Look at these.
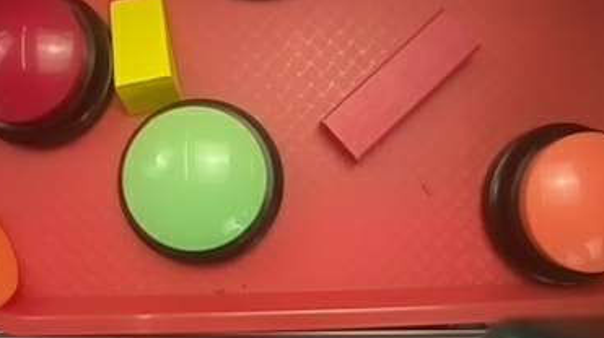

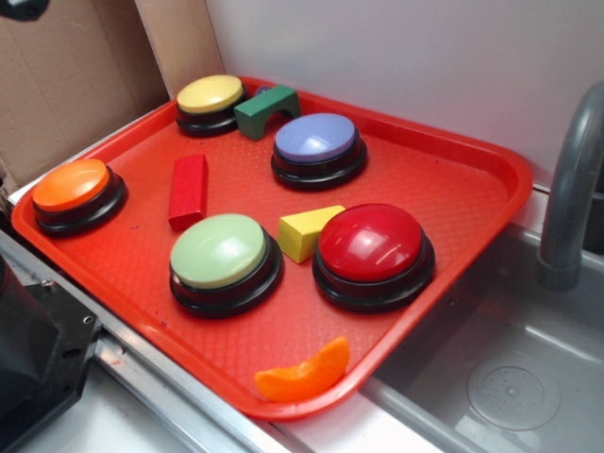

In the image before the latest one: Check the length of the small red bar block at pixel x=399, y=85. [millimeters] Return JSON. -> {"estimate_mm": 94}
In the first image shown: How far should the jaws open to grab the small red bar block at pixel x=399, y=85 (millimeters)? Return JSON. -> {"estimate_mm": 29}
